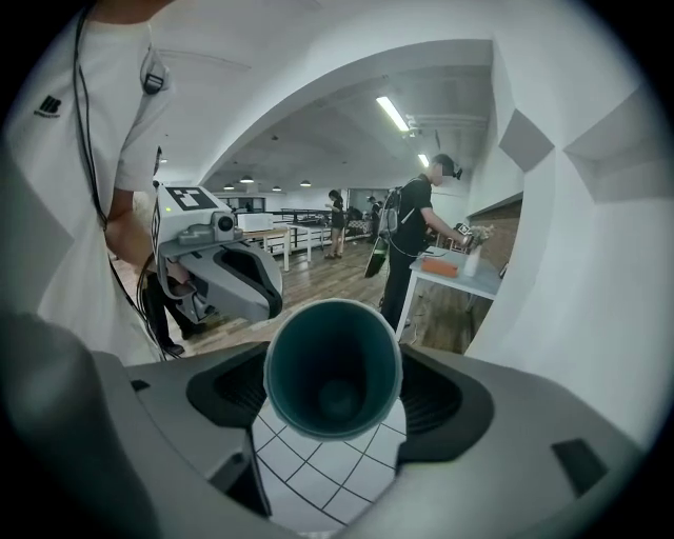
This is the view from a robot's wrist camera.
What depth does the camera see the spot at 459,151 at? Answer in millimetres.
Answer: 3130 mm
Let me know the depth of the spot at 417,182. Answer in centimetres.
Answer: 108.5 cm
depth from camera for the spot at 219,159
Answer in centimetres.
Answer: 238.2 cm
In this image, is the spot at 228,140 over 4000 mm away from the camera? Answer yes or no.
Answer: no
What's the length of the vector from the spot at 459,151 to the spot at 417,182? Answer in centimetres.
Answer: 434.9 cm
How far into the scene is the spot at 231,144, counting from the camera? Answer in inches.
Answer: 74.4 in
